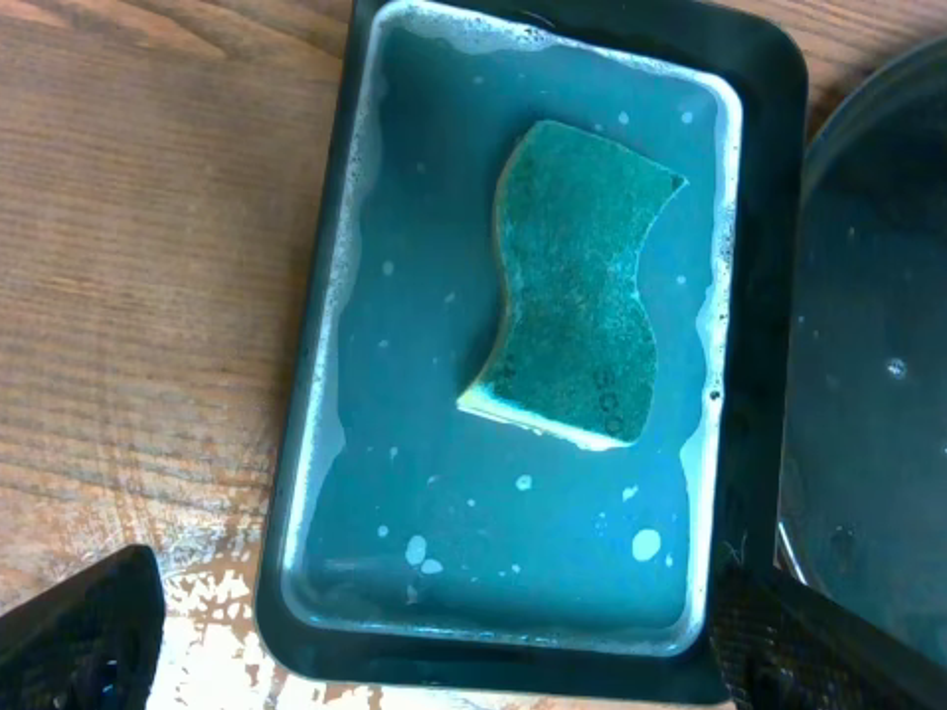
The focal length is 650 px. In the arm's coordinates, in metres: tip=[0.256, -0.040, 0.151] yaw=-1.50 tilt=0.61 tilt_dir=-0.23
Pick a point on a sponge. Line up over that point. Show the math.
Sponge: at (566, 376)
Going straight down, the gripper lands at: (351, 492)
Gap right in the image ≈ 0.076 m
Gap up in the image ≈ 0.045 m
Image right, in the arm's axes = (cos(yaw), sin(yaw)) = (cos(-1.50), sin(-1.50)) = (0.071, -0.997)
Image up, in the arm's axes = (-sin(yaw), cos(yaw)) = (0.997, 0.071)
Move = gap right × image right + gap up × image up = 0.076 × (0.071, -0.997) + 0.045 × (0.997, 0.071) = (0.050, -0.073) m
New position = tip + move = (0.256, -0.040) + (0.050, -0.073) = (0.306, -0.113) m
Length of the move = √(0.050² + (-0.073)²) = 0.088 m
Lined up already (within 0.02 m)? 0.088 ≥ 0.02, so no
